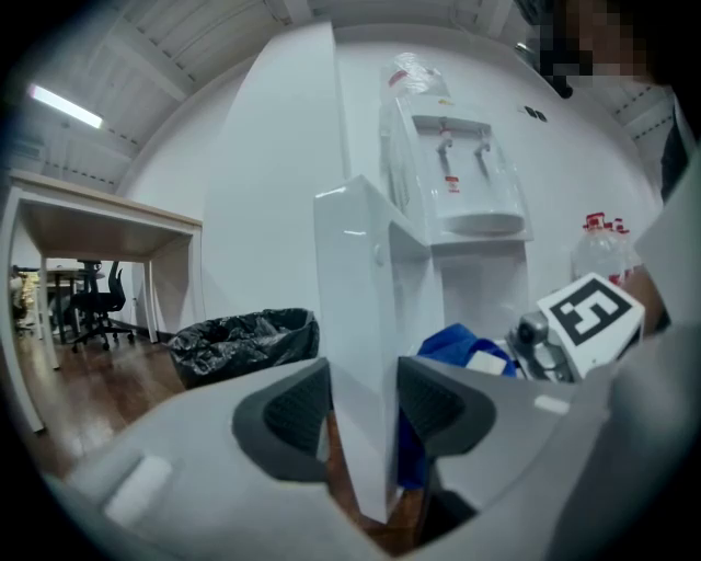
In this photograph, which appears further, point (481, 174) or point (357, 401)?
point (481, 174)

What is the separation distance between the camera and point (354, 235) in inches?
3.30

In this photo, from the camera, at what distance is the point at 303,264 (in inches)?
15.46

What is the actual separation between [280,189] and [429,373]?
1.673 feet

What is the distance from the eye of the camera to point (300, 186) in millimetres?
398

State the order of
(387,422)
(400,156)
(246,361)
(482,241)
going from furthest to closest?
(400,156) > (482,241) > (246,361) > (387,422)

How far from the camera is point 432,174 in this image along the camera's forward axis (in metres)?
0.322

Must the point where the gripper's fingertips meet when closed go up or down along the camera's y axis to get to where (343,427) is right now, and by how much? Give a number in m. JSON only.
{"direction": "down", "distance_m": 0.044}

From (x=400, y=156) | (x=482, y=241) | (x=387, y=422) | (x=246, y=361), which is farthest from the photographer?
(x=400, y=156)

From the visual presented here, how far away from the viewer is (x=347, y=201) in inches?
3.36

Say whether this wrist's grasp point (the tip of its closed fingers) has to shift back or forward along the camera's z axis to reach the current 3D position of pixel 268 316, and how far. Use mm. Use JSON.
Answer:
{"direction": "forward", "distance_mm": 218}

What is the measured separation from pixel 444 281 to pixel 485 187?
0.258 m

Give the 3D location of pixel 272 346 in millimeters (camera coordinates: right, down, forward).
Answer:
(-89, 73, 161)

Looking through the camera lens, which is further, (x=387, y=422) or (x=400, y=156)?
(x=400, y=156)

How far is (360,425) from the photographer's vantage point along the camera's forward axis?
3.28 inches

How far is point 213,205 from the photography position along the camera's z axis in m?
0.436

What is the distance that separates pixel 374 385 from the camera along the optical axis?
8.2 centimetres

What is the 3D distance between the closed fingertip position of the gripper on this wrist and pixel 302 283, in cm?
31.6

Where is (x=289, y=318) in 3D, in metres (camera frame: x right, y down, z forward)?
(-0.141, 0.085, 0.341)

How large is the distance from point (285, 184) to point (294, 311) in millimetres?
346

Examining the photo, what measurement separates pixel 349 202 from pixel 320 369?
94 mm

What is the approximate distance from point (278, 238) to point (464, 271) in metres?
0.464

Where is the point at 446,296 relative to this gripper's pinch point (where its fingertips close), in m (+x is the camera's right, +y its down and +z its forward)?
(0.206, -0.014, 0.247)

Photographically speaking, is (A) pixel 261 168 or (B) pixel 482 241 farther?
(A) pixel 261 168

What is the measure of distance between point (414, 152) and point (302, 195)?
11.49 inches

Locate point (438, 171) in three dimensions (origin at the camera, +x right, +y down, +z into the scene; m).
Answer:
(0.195, -0.252, 0.321)

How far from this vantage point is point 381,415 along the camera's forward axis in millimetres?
81
